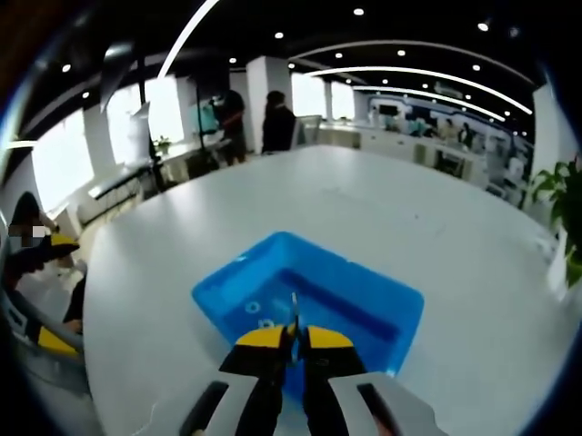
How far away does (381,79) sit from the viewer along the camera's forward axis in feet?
11.936

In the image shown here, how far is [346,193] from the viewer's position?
0.437 meters

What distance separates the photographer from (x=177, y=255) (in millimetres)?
274

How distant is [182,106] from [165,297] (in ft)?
13.751

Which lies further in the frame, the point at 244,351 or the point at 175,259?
the point at 175,259

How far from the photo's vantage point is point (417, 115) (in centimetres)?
338.5

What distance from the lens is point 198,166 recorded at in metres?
2.090

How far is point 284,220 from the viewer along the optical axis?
348 millimetres

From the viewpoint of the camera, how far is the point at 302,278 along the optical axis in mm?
219

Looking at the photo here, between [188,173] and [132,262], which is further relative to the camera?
[188,173]

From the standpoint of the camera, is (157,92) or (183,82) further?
(183,82)

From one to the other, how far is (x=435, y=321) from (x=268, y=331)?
18.8cm

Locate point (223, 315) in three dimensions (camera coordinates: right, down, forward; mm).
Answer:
(-74, 89, 181)

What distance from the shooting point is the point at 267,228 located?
328 mm

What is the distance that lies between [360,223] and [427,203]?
0.226 m

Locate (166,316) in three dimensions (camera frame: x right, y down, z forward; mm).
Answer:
(-151, 102, 178)

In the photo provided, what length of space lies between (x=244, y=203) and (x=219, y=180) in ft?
0.755
